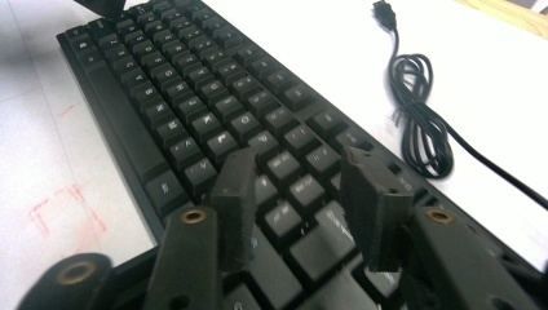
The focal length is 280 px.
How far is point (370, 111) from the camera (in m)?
0.205
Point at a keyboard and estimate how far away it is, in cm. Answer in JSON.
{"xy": [194, 97], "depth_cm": 18.6}
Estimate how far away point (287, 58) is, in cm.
24.2
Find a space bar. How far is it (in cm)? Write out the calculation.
Pixel: (145, 158)
Edge pixels: (114, 129), (137, 115)
Size in pixels = sqrt((137 - 114)**2 + (129 - 115)**2) = 27 px
Physical size ~ 1.6 cm
Depth = focal length * physical size / size in pixels = 280 * 1.6 / 27 = 16.6 cm
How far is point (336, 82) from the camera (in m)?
0.224
